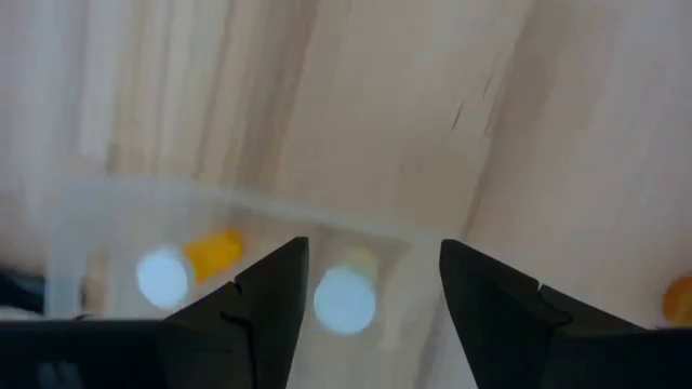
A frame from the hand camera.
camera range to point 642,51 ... 176 millimetres
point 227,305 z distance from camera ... 65 millimetres
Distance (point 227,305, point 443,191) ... 156 millimetres
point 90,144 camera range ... 218 millimetres
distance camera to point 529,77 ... 184 millimetres
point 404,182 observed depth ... 200 millimetres
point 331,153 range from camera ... 202 millimetres
